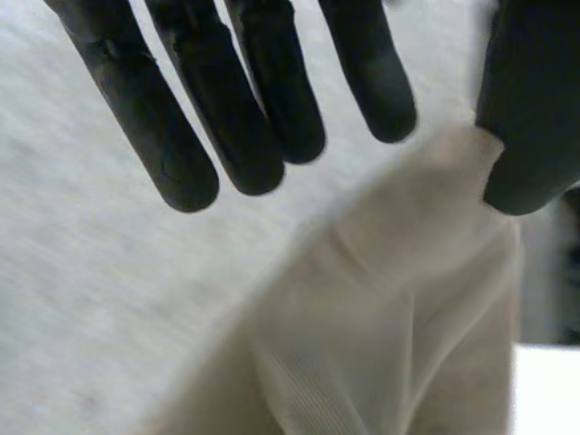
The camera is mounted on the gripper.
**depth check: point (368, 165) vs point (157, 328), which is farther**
point (368, 165)

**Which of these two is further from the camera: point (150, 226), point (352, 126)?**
point (352, 126)

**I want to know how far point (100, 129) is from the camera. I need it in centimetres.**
72.1 centimeters

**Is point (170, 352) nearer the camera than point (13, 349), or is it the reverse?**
point (13, 349)

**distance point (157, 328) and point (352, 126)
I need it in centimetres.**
53.7 centimeters

